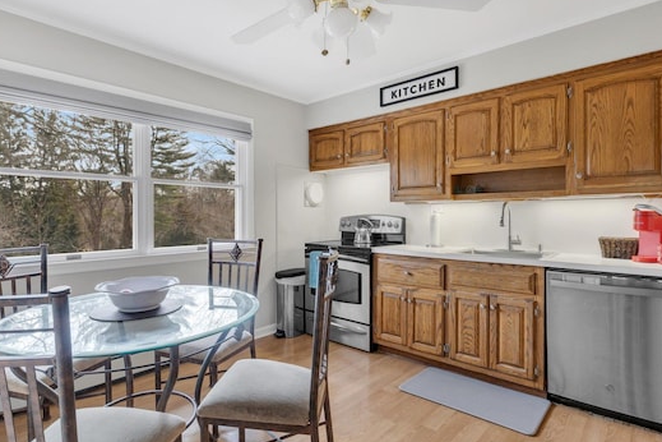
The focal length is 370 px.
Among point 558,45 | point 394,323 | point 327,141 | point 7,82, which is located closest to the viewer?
point 7,82

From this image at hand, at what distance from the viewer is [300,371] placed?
1.75 meters

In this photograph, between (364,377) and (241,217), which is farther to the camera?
(241,217)

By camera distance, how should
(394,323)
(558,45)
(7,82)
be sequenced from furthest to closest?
(394,323)
(558,45)
(7,82)

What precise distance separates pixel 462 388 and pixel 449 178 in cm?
165

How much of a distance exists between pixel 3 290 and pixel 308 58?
2.74 meters

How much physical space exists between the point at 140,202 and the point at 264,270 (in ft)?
4.55

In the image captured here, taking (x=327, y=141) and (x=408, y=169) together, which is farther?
(x=327, y=141)

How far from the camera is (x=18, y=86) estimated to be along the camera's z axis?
2.23 m

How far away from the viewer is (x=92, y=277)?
2.57 m

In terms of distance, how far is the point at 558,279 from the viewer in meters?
2.48

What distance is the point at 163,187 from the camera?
3.07 m

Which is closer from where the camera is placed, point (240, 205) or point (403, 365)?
point (403, 365)

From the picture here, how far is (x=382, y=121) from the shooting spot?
368cm

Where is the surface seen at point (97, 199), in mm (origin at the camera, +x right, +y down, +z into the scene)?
(-1763, -157, 2690)

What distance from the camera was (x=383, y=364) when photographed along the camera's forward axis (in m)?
3.13

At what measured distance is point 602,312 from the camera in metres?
2.34

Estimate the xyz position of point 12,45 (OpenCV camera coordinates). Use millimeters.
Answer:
(-2004, -1100, 2226)

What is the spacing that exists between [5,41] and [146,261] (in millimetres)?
1668

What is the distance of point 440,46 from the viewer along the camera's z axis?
9.79 feet

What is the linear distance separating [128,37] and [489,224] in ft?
10.7

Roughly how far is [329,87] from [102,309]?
302cm

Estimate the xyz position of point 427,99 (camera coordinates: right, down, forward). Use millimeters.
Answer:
(844, -1068, 3341)
